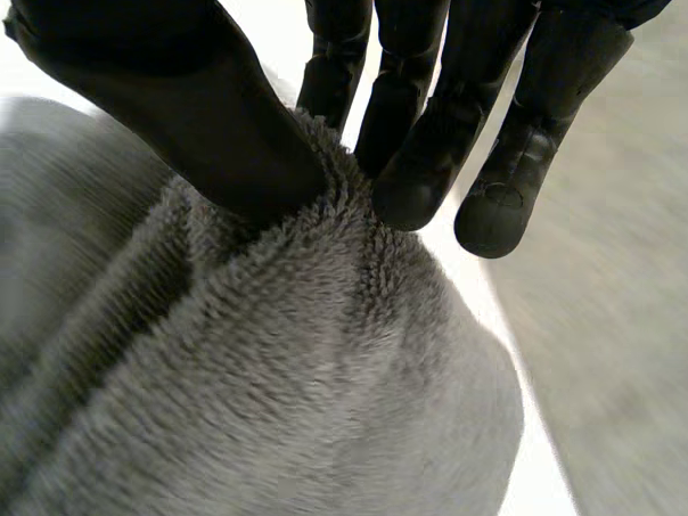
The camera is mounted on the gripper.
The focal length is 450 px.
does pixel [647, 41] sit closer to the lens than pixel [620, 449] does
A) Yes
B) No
B
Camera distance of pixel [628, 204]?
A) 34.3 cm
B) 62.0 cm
B
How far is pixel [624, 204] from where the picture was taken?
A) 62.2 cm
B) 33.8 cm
A
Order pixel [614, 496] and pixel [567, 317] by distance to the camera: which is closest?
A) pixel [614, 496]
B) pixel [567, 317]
A
